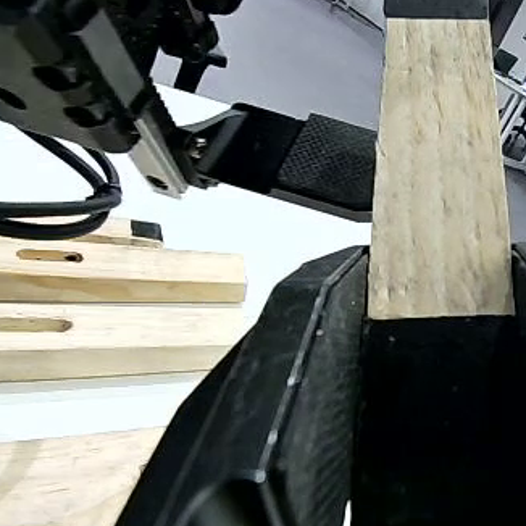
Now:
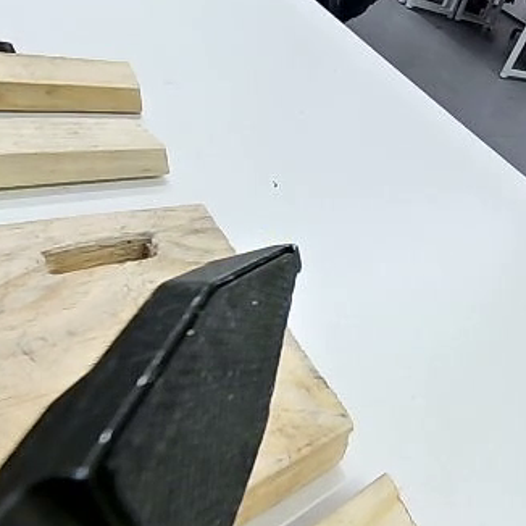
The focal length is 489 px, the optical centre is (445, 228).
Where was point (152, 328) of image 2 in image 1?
on the gripper
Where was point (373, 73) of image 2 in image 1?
hidden
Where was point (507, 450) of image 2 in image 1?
out of view
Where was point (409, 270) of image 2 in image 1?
hidden
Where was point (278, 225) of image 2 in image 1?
hidden
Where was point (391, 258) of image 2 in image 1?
hidden
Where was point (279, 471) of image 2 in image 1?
out of view
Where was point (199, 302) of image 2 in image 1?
on the gripper
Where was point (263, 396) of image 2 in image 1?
on the gripper
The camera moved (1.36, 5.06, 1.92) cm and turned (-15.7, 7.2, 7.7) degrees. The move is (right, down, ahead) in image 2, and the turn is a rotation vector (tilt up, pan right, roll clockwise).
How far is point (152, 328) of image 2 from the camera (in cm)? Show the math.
In image 1: it moves with the camera, so can't triangulate
Depth: about 6.3 cm
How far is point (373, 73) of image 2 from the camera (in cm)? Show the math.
In image 1: hidden, so can't triangulate
Depth: about 55.5 cm
